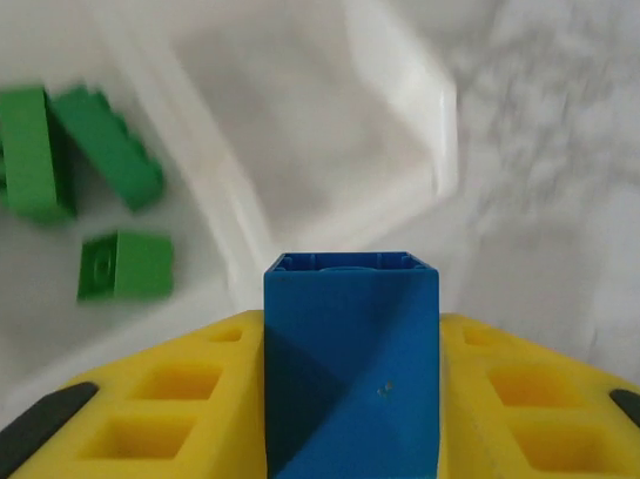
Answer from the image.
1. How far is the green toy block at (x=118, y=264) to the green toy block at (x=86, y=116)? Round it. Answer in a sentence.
The Euclidean distance from the green toy block at (x=118, y=264) to the green toy block at (x=86, y=116) measures 8 cm.
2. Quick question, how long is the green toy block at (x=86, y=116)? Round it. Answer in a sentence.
Physically, the green toy block at (x=86, y=116) is about 7 cm in length.
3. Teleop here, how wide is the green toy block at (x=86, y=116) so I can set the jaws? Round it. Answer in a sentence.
For the green toy block at (x=86, y=116), the width is 2 cm.
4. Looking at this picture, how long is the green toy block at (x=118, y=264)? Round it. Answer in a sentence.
The longest side of the green toy block at (x=118, y=264) is approximately 4 cm.
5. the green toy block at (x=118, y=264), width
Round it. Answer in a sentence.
A gripper closing on the green toy block at (x=118, y=264) needs an opening of about 3 cm.
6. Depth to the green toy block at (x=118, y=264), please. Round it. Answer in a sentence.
The z-distance from the camera to the green toy block at (x=118, y=264) is 21 cm.
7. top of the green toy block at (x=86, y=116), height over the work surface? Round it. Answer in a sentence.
The top of the green toy block at (x=86, y=116) is 3 cm above the work surface.
